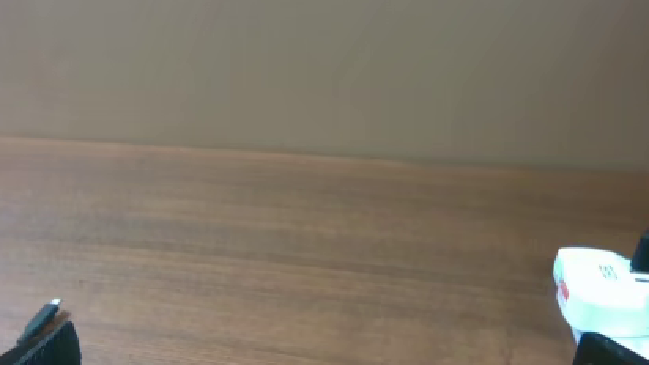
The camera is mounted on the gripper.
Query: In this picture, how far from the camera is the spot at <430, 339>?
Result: 35.8 centimeters
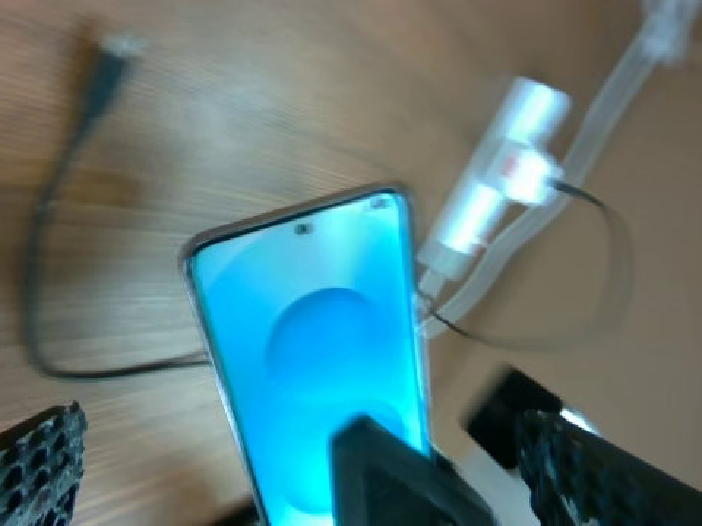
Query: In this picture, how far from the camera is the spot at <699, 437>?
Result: 70.3 centimeters
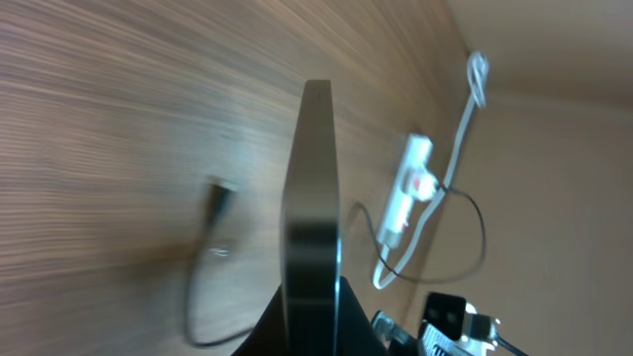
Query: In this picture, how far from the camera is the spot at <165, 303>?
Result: 25.6 centimeters
